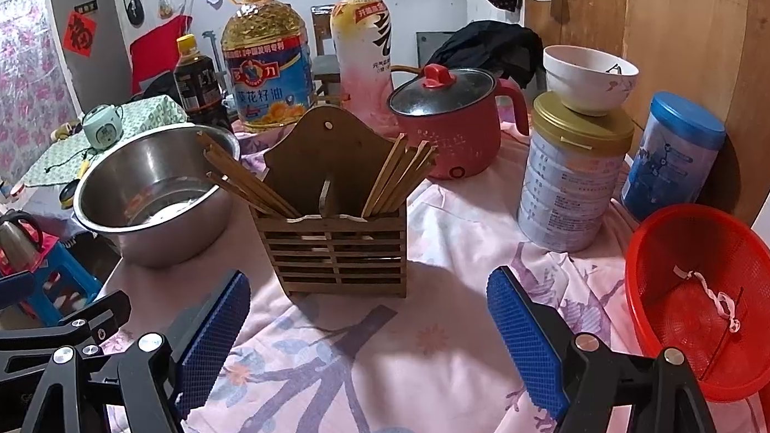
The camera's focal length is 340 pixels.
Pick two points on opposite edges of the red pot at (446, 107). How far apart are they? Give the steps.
Physical size ≈ 17.0 cm
Edges: (431, 64), (493, 160)
Size in the image = sqrt((493 - 431)^2 + (160 - 64)^2) = 114 px
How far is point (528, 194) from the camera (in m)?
0.40
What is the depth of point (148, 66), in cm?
229.3
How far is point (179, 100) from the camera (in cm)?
207.4
